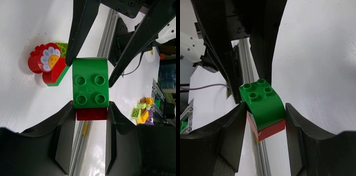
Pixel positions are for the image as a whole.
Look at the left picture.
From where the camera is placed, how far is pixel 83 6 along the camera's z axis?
10.7 cm

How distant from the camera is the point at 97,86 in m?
0.13

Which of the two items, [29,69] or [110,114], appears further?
[29,69]

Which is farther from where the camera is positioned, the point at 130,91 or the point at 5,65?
the point at 130,91

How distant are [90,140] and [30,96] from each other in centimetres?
21.4

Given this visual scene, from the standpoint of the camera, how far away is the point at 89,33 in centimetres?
41.4

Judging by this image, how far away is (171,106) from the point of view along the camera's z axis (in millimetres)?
980

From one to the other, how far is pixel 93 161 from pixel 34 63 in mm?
317

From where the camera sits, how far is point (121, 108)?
552 mm

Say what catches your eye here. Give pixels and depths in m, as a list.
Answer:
- green brick (90, 82): 0.127 m
- red brick (92, 114): 0.140 m

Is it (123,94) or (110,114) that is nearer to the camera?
(110,114)

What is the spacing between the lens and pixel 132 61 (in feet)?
2.08

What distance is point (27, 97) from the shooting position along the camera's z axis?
27.1cm

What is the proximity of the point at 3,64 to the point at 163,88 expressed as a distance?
4503 millimetres

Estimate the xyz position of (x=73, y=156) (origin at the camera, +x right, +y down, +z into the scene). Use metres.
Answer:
(-0.036, 0.172, 0.358)

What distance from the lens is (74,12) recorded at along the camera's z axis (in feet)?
0.37

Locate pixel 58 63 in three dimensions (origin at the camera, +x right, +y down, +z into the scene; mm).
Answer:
(-58, -48, 288)

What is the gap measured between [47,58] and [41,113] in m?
0.11
